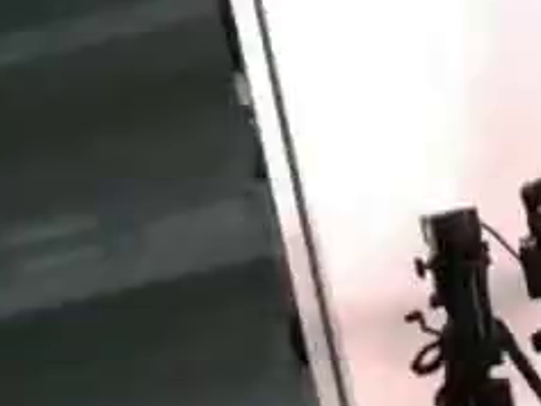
(1) How far apart are the point at (83,126) and the point at (126,39) in real space, point to point in meters? Round it.
Solution: about 0.4 m
(2) Tell me the distance from the camera to the point at (92,117). [meters] Round it.
Solution: about 1.5 m
(3) Please identify which of the point at (138,313) and the point at (126,39) is nearest the camera.
Solution: the point at (126,39)
